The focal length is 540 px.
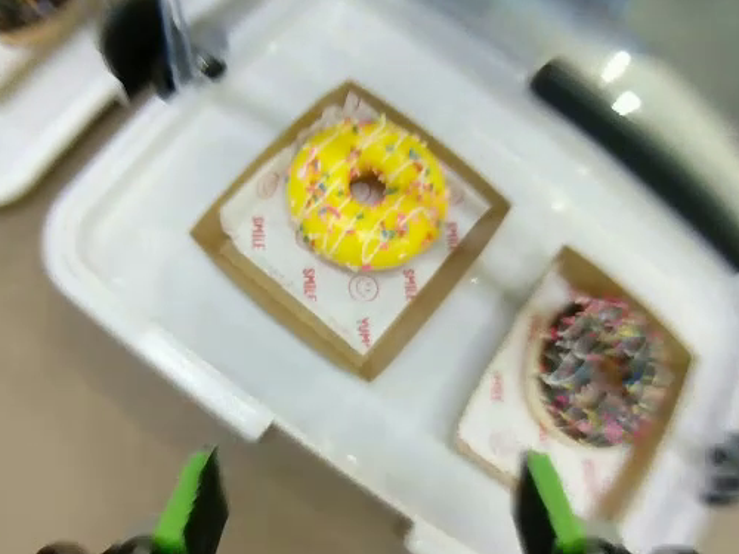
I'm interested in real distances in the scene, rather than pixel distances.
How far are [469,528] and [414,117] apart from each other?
0.263 meters

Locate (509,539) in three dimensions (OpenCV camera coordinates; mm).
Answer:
(88, 159, 293)

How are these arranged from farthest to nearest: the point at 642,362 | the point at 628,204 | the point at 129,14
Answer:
the point at 628,204 > the point at 642,362 > the point at 129,14

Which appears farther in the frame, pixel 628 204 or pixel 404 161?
pixel 628 204

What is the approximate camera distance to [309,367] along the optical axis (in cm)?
30.1

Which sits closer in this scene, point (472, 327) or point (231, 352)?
point (231, 352)

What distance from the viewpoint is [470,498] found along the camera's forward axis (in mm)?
297

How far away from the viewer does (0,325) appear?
0.914ft

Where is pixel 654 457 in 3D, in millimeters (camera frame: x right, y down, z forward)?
(185, 112, 298)

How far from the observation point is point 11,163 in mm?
288

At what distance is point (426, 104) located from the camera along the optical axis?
35.3cm

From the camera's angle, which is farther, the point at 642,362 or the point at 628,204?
the point at 628,204

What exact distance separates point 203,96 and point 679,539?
439 mm

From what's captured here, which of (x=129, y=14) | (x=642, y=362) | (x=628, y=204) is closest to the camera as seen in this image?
(x=129, y=14)

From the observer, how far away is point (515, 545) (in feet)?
0.960

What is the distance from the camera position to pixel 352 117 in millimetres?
316

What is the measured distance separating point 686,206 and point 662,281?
24.3 centimetres

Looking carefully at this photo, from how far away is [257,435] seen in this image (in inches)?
10.58

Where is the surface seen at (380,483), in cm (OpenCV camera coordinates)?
(0.7, 11.7, 28.8)

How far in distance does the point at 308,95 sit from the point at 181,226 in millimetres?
121

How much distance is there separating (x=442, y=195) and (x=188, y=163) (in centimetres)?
15.6

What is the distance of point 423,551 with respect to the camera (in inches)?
10.45

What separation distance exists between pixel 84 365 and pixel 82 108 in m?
0.162
